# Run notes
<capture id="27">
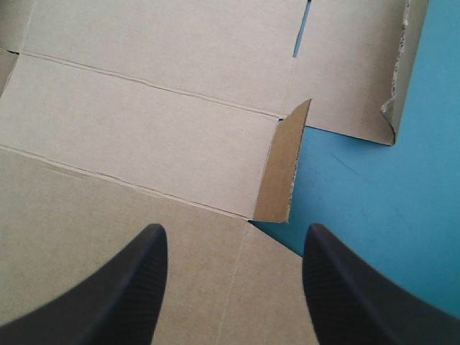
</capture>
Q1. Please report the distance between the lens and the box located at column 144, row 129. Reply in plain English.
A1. From where the picture was taken, the box located at column 144, row 129 is about 0.352 metres away.

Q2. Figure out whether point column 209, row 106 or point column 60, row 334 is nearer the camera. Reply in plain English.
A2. Depth-wise, of point column 60, row 334 and point column 209, row 106, the nearer is point column 60, row 334.

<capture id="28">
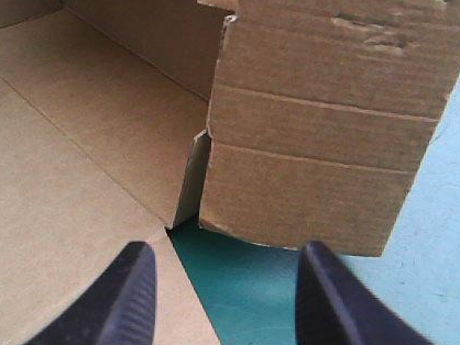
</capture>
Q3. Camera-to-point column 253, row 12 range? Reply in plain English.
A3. The distance between the camera and point column 253, row 12 comes out to 0.211 metres.

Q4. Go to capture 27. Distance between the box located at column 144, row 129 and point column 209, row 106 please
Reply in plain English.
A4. As the crow flies, the box located at column 144, row 129 to point column 209, row 106 is 0.069 metres.

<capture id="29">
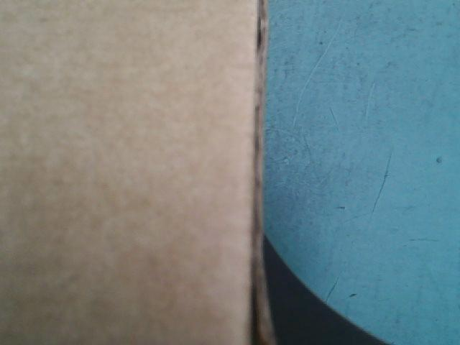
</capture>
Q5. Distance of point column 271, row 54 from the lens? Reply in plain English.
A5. From the lens, point column 271, row 54 is about 0.264 metres away.

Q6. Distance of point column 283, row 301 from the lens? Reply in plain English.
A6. The range from the camera to point column 283, row 301 is 0.075 metres.

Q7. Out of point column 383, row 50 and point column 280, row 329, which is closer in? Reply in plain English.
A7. Weighing point column 383, row 50 against point column 280, row 329 for camera distance, the nearer is point column 280, row 329.

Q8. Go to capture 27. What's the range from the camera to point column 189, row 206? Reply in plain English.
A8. The distance from the camera to point column 189, row 206 is 0.337 metres.

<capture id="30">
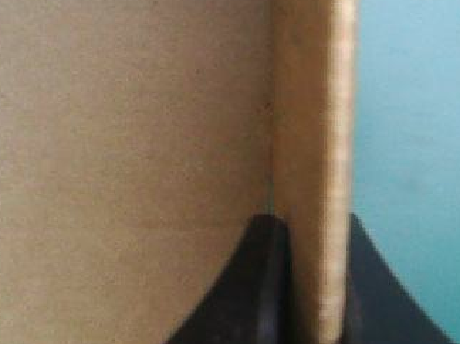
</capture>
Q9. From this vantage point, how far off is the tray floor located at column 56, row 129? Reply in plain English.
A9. The distance between the camera and the tray floor located at column 56, row 129 comes out to 0.186 metres.

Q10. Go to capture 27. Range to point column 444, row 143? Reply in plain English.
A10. Relative to the camera, point column 444, row 143 sits at a depth of 0.313 metres.

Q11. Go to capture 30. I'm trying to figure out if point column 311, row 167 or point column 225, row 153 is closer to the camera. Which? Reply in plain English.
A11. Of the two, point column 311, row 167 and point column 225, row 153, the one nearest the camera is point column 311, row 167.

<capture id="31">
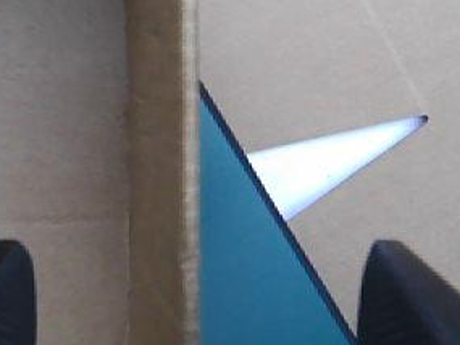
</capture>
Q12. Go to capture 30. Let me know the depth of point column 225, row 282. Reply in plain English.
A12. Point column 225, row 282 has a depth from the camera of 0.098 metres.

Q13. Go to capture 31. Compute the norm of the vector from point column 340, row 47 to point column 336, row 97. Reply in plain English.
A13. Taking depth into account, point column 340, row 47 and point column 336, row 97 are 0.017 metres apart.

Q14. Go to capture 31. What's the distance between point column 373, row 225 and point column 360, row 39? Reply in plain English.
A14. The segment joining point column 373, row 225 and point column 360, row 39 has a length of 0.062 metres.

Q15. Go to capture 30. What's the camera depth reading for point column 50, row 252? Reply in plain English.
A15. The z-distance from the camera to point column 50, row 252 is 0.195 metres.

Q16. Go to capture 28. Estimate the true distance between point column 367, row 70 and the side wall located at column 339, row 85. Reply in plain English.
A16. A string stretched from point column 367, row 70 to the side wall located at column 339, row 85 would measure 0.012 metres.

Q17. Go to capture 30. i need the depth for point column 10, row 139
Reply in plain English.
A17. From where the picture was taken, point column 10, row 139 is about 0.186 metres away.

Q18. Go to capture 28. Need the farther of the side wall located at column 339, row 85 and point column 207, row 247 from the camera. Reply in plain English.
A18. Out of the side wall located at column 339, row 85 and point column 207, row 247, the one further from the camera is point column 207, row 247.

